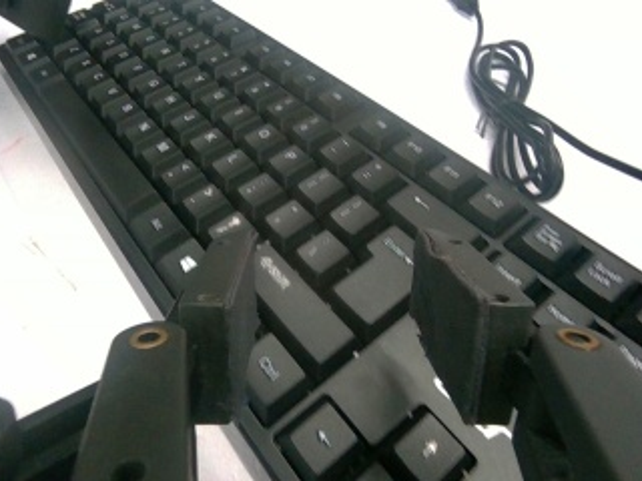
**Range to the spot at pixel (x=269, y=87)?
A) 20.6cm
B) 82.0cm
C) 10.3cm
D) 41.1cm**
A

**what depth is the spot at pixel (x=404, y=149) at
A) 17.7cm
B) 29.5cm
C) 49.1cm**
A

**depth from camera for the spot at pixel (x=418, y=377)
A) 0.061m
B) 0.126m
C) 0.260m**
B

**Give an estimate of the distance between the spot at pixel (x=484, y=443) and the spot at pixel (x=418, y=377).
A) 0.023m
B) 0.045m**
A

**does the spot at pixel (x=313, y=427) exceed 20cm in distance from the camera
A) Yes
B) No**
B

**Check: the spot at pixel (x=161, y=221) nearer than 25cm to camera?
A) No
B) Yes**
B

